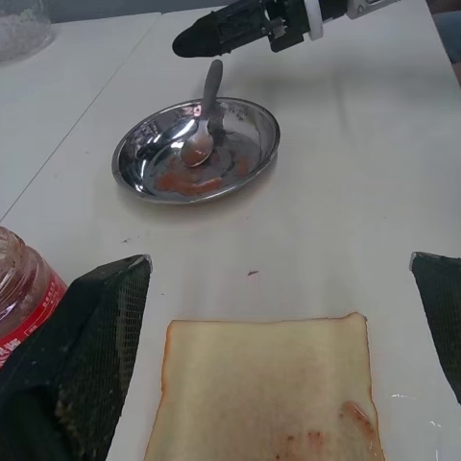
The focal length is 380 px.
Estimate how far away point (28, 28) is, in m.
0.58
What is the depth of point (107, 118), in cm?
41.0
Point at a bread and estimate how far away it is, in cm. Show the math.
Position in the image: (279, 391)
Endpoints: (162, 387), (370, 387)
Size in the image = 370 − 162 = 208 px
True size ≈ 10.2 cm
Distance from the camera = focal length × true size ÷ size in the image = 380 × 10.2 ÷ 208 = 18.6 cm
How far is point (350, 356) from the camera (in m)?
0.19
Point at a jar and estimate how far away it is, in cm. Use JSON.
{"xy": [2, 290], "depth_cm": 17.6}
